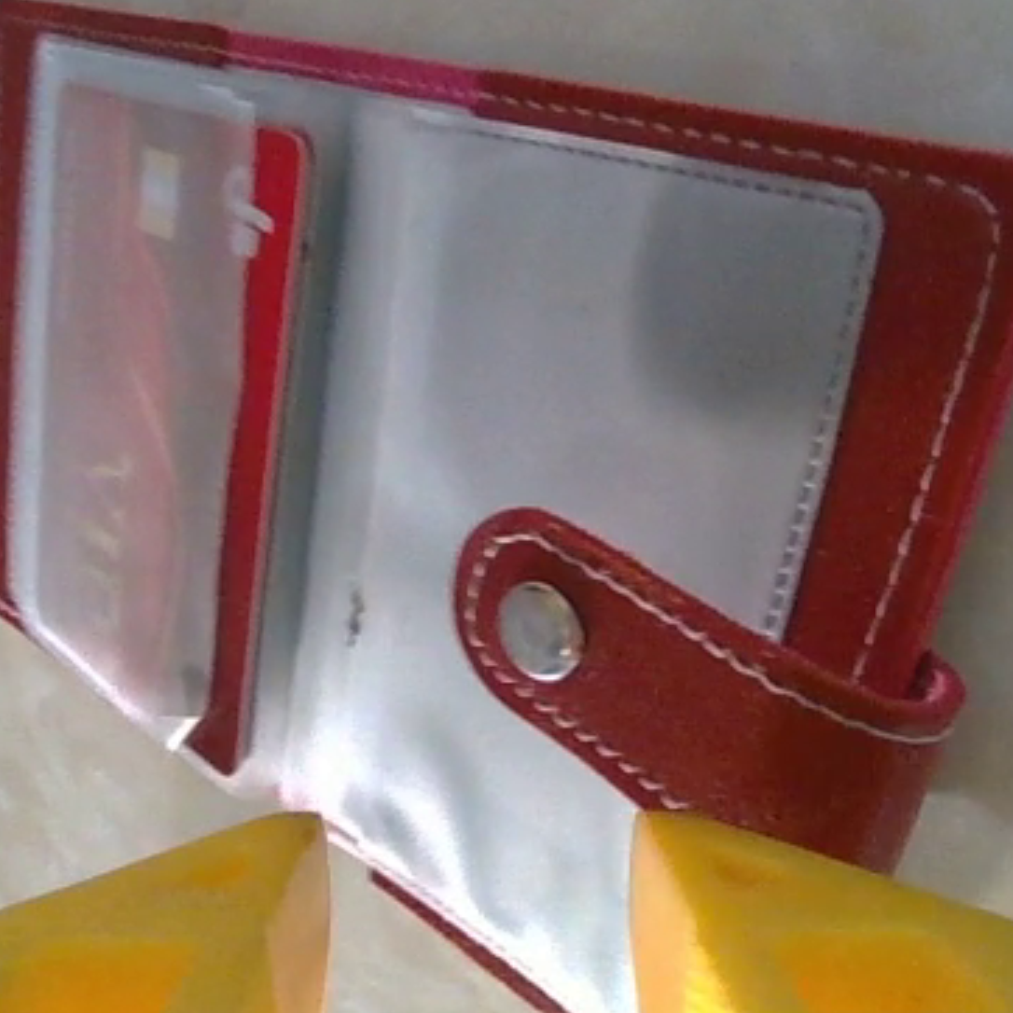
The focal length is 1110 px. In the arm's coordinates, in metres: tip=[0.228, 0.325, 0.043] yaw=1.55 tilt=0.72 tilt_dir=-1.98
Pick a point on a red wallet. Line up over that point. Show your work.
Red wallet: at (482, 451)
Where the gripper would land: (577, 799)
Gap right in the image: about -0.023 m
Gap up in the image: about 0.029 m
Image right, in the arm's axes = (cos(yaw), sin(yaw)) = (cos(1.55), sin(1.55)) = (0.021, 1.000)
Image up, in the arm's axes = (-sin(yaw), cos(yaw)) = (-1.000, 0.021)
Move = gap right * image right + gap up * image up = -0.023 * (0.021, 1.000) + 0.029 * (-1.000, 0.021) = (-0.029, -0.022) m
Target = tip + move = (0.228, 0.325) + (-0.029, -0.022) = (0.199, 0.303) m
Distance to move = sqrt((-0.029)^2 + (-0.022)^2) = 0.036 m
Lined up to begin with (within 0.02 m)? 0.036 >= 0.02, so no
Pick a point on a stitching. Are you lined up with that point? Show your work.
Stitching: at (717, 650)
Where the gripper would land: (577, 799)
Gap right in the image: about 0.014 m
Gap up in the image: about 0.018 m
Image right, in the arm's axes = (cos(yaw), sin(yaw)) = (cos(1.55), sin(1.55)) = (0.021, 1.000)
Image up, in the arm's axes = (-sin(yaw), cos(yaw)) = (-1.000, 0.021)
Move = gap right * image right + gap up * image up = 0.014 * (0.021, 1.000) + 0.018 * (-1.000, 0.021) = (-0.018, 0.014) m
Target = tip + move = (0.228, 0.325) + (-0.018, 0.014) = (0.210, 0.339) m
Distance to move = sqrt((-0.018)^2 + 0.014^2) = 0.023 m
Lined up (within 0.02 m)? 0.023 >= 0.02, so no
